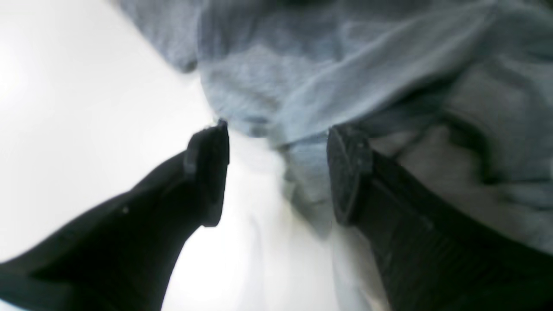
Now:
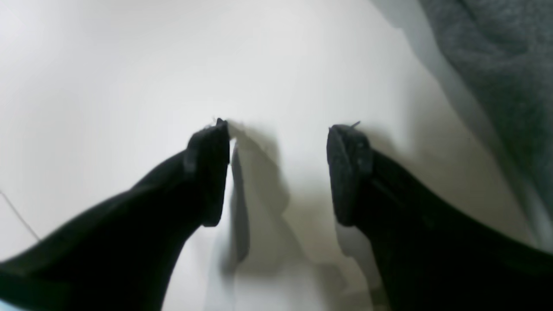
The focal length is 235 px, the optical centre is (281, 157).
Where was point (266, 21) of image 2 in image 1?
[268, 251]
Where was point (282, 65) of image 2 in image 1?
[280, 286]
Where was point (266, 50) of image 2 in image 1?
[268, 274]
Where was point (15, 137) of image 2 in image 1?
out of view
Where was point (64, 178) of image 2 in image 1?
out of view
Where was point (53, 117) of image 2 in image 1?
out of view
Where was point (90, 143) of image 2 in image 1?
out of view
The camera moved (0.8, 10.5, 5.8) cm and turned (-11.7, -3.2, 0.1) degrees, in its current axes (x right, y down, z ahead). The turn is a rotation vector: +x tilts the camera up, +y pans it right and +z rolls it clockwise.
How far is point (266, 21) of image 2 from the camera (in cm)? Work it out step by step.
Same point in image 1: (268, 251)
Lens distortion: small
Without the rotation = (268, 251) rotated by (11.7, 3.2, -0.1) degrees = (282, 199)
Disparity in y = 199 - 21 = 178 px
Pixels from centre = 199 - 157 = 42 px
Depth = (focal length * move down - pixels from centre * move ahead) / disparity = (235 * 10.5 - 42 * 5.8) / 178 = (2467.5 - 243.6) / 178 = 2223.9 / 178 = 12.5 cm
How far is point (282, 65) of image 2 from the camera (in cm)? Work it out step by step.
Same point in image 1: (280, 286)
Lens distortion: small
Without the rotation = (280, 286) rotated by (11.7, 3.2, -0.1) degrees = (293, 229)
Disparity in y = 229 - 65 = 164 px
Pixels from centre = 229 - 157 = 72 px
Depth = (focal length * move down - pixels from centre * move ahead) / disparity = (235 * 10.5 - 72 * 5.8) / 164 = (2467.5 - 417.6) / 164 = 2049.9 / 164 = 12.5 cm
